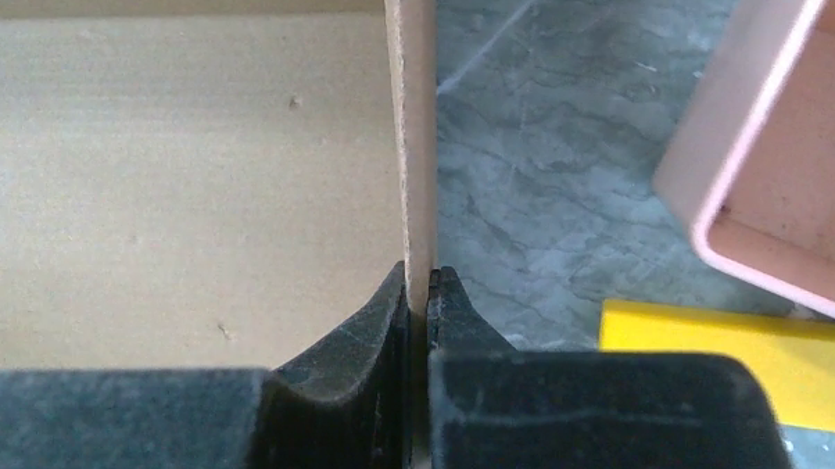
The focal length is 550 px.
1. In a list sorted by decreasing x-coordinate, would an object exactly at the image centre come before or after the yellow block near (819, 369)?
after
2. If x were measured leftward from the right edge, which of the yellow block near (819, 369) and the image centre would have the higher x, the object or the centre?
the centre
